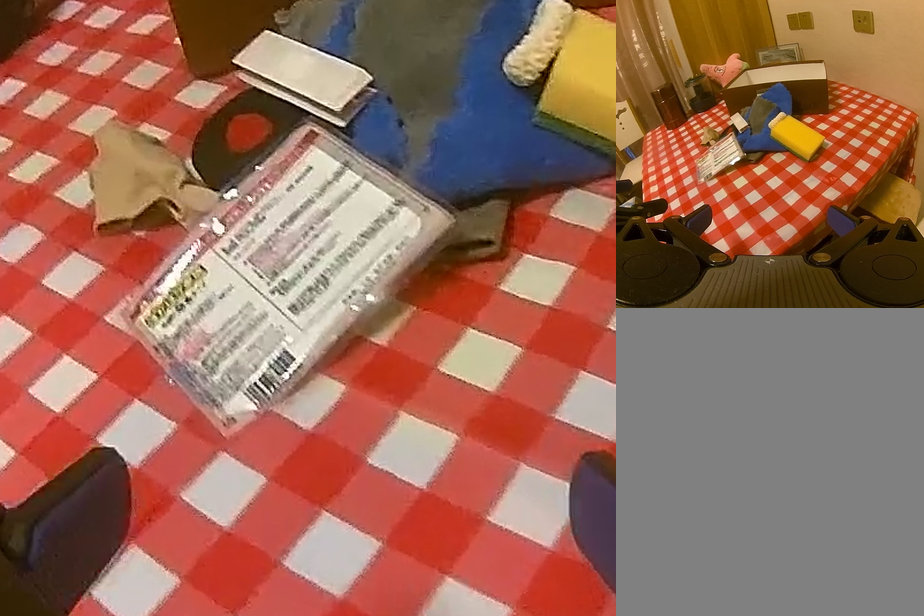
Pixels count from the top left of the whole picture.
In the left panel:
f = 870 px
how far the grey cloth at (430, 29) from the beige rag at (136, 185)
0.180 metres
What's the actual width across the plastic packet at (289, 272)?
0.138 metres
Of the plastic packet at (289, 272) and the grey cloth at (430, 29), which one is farther from the camera?
the grey cloth
